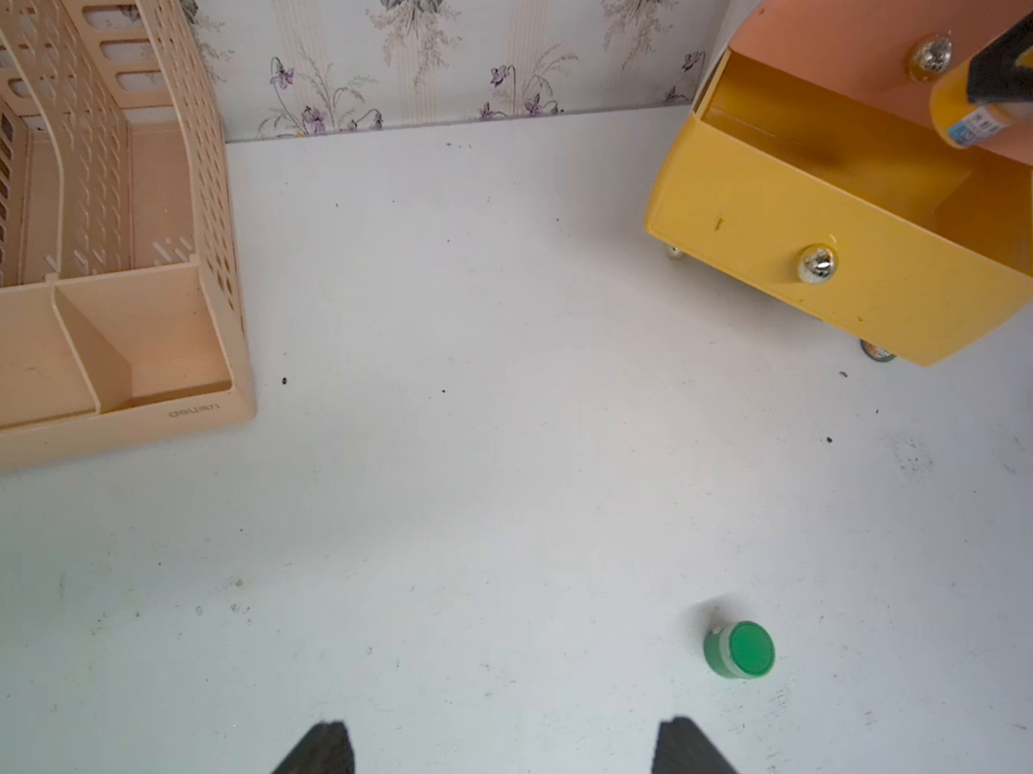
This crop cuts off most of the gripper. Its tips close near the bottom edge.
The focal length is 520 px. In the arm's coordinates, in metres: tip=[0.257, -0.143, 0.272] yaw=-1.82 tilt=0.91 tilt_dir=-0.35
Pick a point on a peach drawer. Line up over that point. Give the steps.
Peach drawer: pixel (833, 42)
Going straight down, the gripper lands at: (455, 718)
Error right in the picture ~ 0.210 m
Error up in the picture ~ 0.352 m
Picture right, in the arm's axes = (cos(yaw), sin(yaw)) = (cos(-1.82), sin(-1.82)) = (-0.247, -0.969)
Picture up, in the arm's axes = (-sin(yaw), cos(yaw)) = (0.969, -0.247)
Move = error right * picture right + error up * picture up = 0.210 * (-0.247, -0.969) + 0.352 * (0.969, -0.247) = (0.289, -0.290) m
Goal = tip + move = (0.257, -0.143) + (0.289, -0.290) = (0.546, -0.433) m
Distance to move = sqrt(0.289**2 + (-0.290)**2) = 0.409 m
Lined up to begin with (within 0.02 m)? 0.409 >= 0.02, so no
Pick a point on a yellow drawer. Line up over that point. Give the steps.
Yellow drawer: pixel (818, 226)
Going straight down, the gripper lands at: (455, 718)
Error right in the picture ~ 0.205 m
Error up in the picture ~ 0.254 m
Picture right, in the arm's axes = (cos(yaw), sin(yaw)) = (cos(-1.82), sin(-1.82)) = (-0.247, -0.969)
Picture up, in the arm's axes = (-sin(yaw), cos(yaw)) = (0.969, -0.247)
Move = error right * picture right + error up * picture up = 0.205 * (-0.247, -0.969) + 0.254 * (0.969, -0.247) = (0.195, -0.261) m
Goal = tip + move = (0.257, -0.143) + (0.195, -0.261) = (0.452, -0.404) m
Distance to move = sqrt(0.195**2 + (-0.261)**2) = 0.326 m
Lined up to begin with (within 0.02 m)? 0.326 >= 0.02, so no
